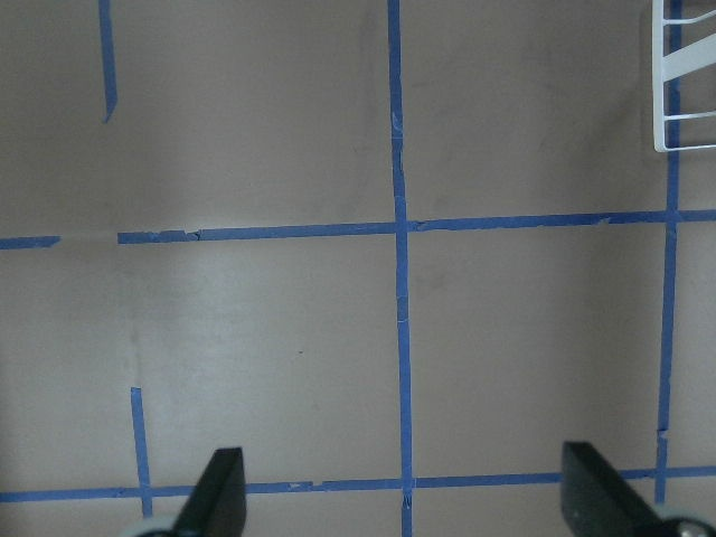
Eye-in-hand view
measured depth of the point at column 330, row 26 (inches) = 17
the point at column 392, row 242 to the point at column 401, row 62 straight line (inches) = 6
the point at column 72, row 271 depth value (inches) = 18
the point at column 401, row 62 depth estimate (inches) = 17
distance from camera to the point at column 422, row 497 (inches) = 19
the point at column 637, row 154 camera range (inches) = 18
